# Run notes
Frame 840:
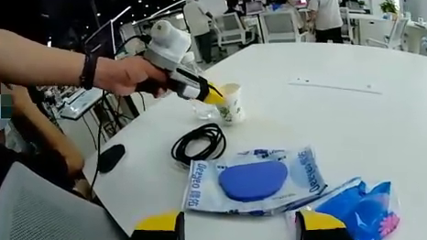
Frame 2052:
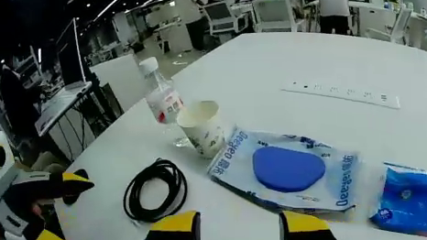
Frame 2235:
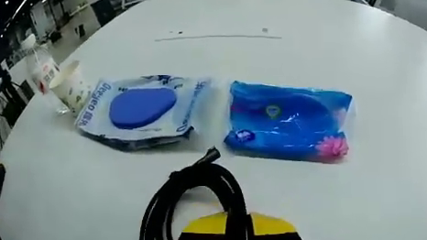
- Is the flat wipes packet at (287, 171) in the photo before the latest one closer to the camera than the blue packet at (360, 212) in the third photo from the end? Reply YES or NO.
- NO
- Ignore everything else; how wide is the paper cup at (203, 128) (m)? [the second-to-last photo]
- approximately 0.058 metres
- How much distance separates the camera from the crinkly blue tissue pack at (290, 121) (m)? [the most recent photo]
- approximately 0.198 metres
